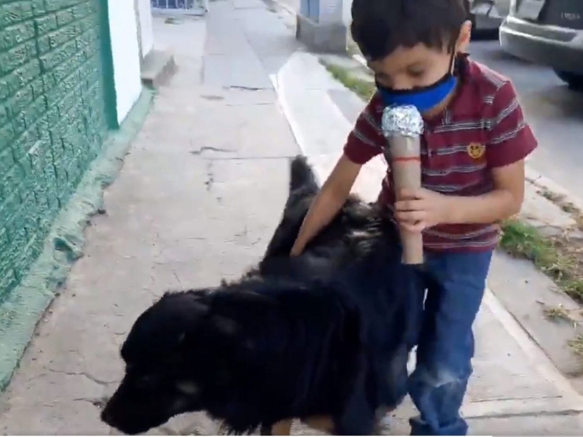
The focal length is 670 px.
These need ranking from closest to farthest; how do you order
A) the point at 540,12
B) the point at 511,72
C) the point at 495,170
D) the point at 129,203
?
the point at 495,170 < the point at 129,203 < the point at 540,12 < the point at 511,72

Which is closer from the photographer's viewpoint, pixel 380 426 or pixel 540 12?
pixel 380 426

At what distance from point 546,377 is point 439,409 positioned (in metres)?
0.79

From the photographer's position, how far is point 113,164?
4.51 meters

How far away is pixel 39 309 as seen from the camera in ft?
9.16

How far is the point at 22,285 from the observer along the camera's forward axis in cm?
286

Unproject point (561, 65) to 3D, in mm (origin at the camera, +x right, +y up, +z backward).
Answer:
(2475, 1404, -6171)

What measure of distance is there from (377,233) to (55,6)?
106 inches

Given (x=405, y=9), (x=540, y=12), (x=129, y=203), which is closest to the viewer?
(x=405, y=9)

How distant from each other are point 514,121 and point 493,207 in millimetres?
211

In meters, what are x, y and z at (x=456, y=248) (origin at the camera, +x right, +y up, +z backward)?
(0.44, -0.08, -1.80)

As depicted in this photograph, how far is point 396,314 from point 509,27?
589 cm

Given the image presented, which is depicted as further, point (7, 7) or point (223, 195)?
point (223, 195)

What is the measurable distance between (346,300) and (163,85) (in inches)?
235

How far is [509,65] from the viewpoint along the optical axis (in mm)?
8523

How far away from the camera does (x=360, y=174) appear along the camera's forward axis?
4.42 meters

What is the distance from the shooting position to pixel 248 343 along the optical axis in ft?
4.71

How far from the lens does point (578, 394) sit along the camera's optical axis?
246 cm

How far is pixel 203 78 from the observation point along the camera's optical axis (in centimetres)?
763

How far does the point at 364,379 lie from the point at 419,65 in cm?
74

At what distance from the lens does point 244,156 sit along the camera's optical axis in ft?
16.2

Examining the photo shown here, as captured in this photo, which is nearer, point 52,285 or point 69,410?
point 69,410

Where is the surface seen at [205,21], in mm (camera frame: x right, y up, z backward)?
(-1653, 3803, -12996)
